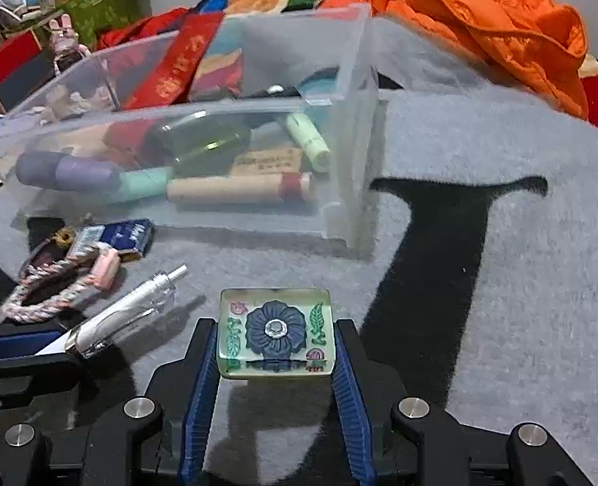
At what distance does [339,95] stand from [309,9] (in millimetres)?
604

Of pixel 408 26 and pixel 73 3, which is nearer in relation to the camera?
pixel 408 26

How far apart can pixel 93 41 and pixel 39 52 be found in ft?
1.04

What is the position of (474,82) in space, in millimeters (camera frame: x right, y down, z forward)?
(195, -173, 384)

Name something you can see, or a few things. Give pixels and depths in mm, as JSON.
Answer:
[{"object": "blue flower", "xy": [277, 340], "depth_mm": 113}, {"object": "grey blanket", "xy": [571, 322], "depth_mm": 139}, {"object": "box", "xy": [360, 17], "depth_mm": 217}, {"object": "pen", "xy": [139, 306], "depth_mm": 155}]

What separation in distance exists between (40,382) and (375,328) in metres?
0.13

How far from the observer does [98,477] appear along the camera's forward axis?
5.5 cm

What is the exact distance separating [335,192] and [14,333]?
0.495ft

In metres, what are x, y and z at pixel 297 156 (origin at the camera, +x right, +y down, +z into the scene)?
(0.000, -0.036, 0.164)

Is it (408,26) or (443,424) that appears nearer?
(443,424)

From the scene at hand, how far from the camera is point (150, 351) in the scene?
6.29 inches

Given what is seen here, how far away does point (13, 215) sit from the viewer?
26.4 cm

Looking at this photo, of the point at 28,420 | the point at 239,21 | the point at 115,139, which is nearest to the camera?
the point at 28,420

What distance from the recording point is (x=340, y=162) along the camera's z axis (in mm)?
161

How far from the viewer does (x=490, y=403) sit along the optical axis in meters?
0.13

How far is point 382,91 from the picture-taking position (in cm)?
29.7

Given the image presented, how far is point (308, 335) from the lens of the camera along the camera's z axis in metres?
0.11

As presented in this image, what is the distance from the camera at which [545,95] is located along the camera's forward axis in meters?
0.34
